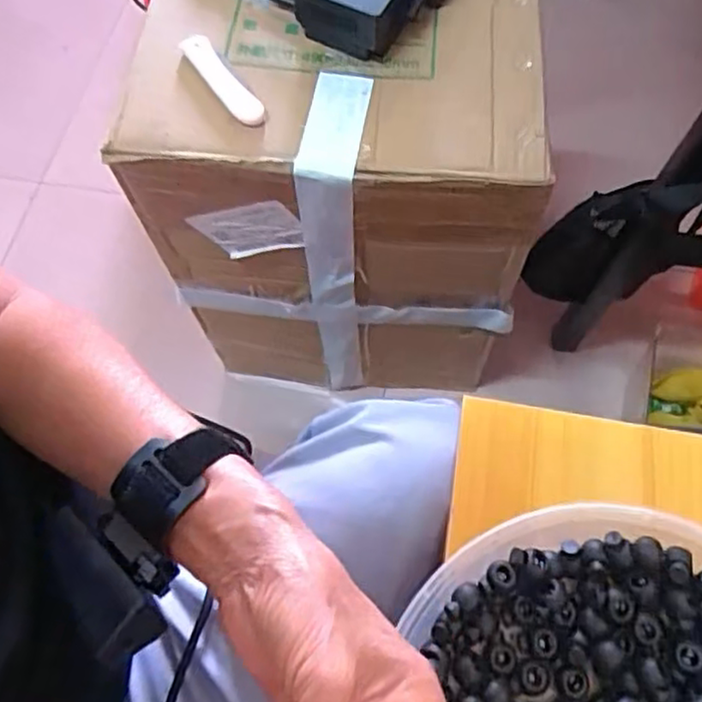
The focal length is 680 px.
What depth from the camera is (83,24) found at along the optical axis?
129.3 cm

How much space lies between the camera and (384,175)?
18.77 inches

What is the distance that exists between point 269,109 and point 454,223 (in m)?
0.170

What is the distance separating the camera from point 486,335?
2.424ft

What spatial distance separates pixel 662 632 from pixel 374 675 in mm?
152

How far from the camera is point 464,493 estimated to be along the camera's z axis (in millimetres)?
388

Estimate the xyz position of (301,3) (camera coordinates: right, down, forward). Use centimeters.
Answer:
(-3.8, -26.3, 48.7)

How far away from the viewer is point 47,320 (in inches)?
13.71

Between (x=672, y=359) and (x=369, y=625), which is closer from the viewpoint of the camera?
(x=369, y=625)

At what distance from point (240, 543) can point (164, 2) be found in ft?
1.487

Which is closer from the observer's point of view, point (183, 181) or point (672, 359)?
point (183, 181)

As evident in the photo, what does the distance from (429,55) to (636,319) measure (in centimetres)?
63.3

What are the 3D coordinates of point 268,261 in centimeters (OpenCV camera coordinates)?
(-7.6, -8.5, 62.1)

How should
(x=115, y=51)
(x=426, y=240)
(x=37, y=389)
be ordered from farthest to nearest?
(x=115, y=51) > (x=426, y=240) > (x=37, y=389)

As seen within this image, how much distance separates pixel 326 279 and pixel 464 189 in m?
0.187

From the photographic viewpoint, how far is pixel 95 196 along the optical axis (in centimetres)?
102.4

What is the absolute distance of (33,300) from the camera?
355 mm

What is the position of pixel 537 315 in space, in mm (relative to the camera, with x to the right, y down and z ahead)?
(228, -46, 819)

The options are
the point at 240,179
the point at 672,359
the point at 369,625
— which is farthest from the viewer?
the point at 672,359

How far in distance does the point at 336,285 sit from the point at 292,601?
405 millimetres

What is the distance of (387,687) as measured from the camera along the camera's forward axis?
269 millimetres

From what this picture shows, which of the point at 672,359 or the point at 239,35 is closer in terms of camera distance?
the point at 239,35

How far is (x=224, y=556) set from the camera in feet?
0.956
